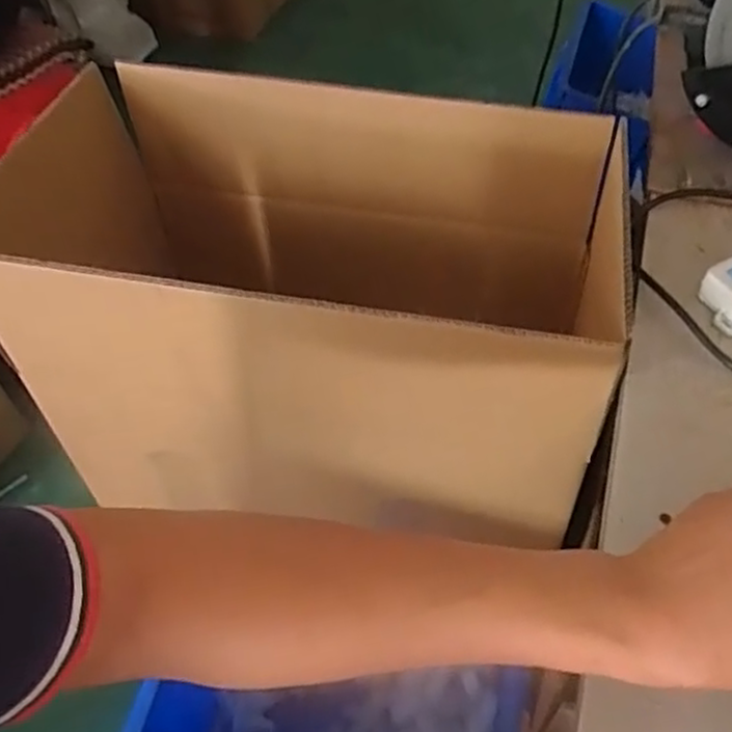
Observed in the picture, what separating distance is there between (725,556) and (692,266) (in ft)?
1.162

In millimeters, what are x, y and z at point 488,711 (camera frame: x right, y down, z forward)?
(162, 448, 968)

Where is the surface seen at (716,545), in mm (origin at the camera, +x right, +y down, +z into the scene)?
(156, 79, 316)

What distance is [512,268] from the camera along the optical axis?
86.6cm

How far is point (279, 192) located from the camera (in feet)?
2.843

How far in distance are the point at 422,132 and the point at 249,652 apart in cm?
55.7

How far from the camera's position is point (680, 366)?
52.8cm

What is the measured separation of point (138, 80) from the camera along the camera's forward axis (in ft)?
2.553

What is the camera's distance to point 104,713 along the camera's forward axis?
102.8 centimetres

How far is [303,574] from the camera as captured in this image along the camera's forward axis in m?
0.340

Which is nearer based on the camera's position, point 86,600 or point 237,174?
point 86,600

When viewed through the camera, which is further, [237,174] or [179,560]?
[237,174]

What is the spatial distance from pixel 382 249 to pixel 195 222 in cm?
23.5

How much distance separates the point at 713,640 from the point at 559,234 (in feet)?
1.911

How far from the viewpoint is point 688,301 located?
568 millimetres

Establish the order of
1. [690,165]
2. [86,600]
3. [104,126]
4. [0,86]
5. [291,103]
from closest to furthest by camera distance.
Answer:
[86,600], [690,165], [291,103], [104,126], [0,86]

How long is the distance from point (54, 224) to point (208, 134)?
0.853ft

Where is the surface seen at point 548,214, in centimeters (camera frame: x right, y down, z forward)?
(20.6, -17.1, 80.0)

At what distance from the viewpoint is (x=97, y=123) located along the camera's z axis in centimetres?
84.4

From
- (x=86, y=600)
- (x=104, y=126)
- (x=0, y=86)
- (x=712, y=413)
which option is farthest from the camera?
(x=0, y=86)

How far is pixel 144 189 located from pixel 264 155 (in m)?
0.175

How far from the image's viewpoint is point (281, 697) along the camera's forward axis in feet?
3.337
